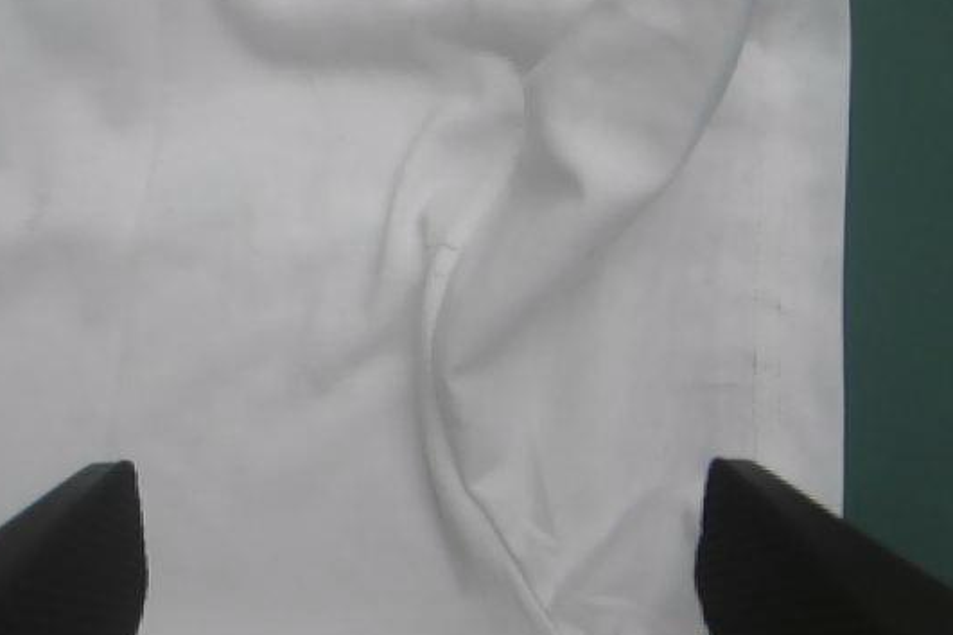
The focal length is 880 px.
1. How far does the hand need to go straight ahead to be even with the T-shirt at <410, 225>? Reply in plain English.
Depth-wise, along the approach, the T-shirt at <410, 225> lies in front of the fingers by 147 mm.
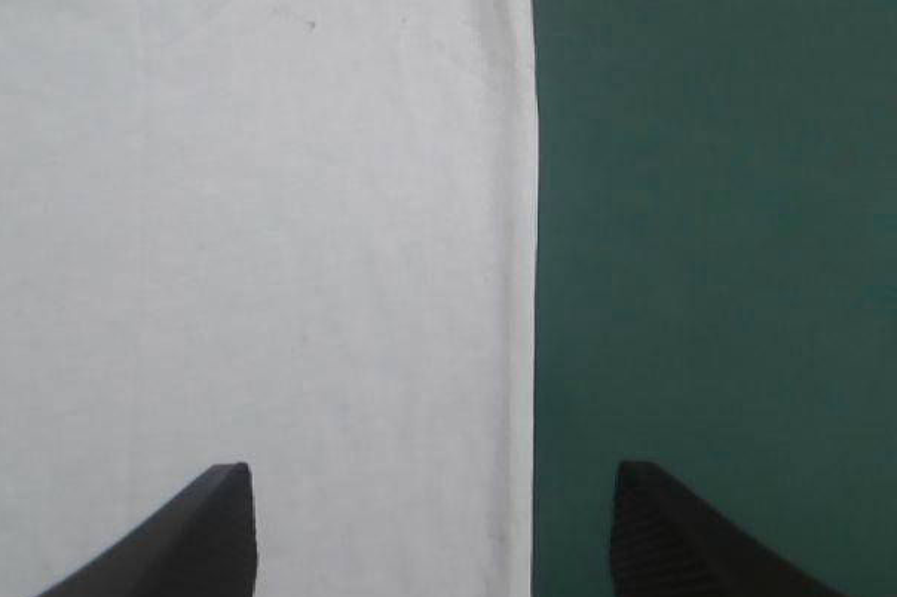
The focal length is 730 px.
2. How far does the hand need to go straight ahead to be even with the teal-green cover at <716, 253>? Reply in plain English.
Depth-wise, along the approach, the teal-green cover at <716, 253> lies in front of the fingers by 178 mm.
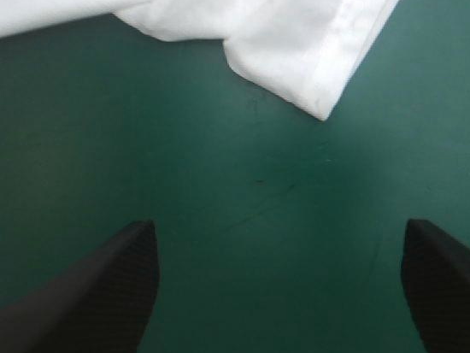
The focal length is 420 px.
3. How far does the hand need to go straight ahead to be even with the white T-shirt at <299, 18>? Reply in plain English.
Depth-wise, along the approach, the white T-shirt at <299, 18> lies in front of the fingers by 143 mm.
